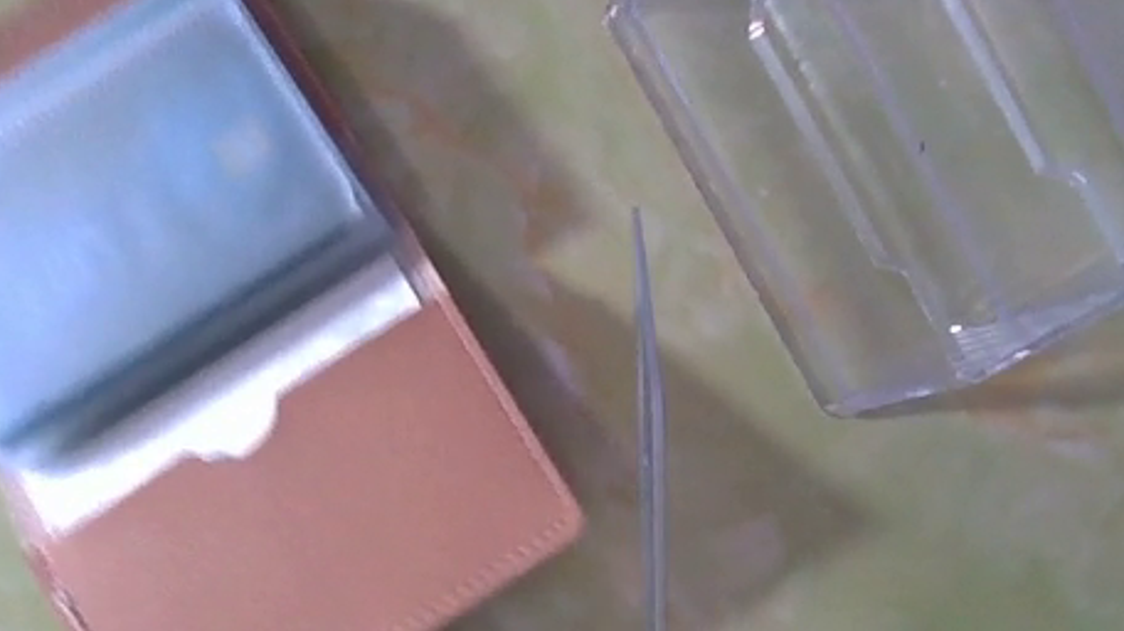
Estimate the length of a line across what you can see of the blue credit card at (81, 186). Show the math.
Real size ≈ 7.3 cm
Edges: (12, 77), (197, 369)
Apparent size = sqrt((197 - 12)^2 + (369 - 77)^2) = 346 px
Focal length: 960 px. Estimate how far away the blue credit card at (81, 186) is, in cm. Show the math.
Distance from the camera = focal length * real size / apparent size = 960 * 7.3 / 346 = 20.3 cm
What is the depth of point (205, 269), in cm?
19.6
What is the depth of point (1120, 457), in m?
0.220
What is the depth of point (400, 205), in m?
0.213
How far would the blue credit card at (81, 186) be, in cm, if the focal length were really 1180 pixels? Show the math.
Distance from the camera = focal length * real size / apparent size = 1180 * 7.3 / 346 = 24.9 cm
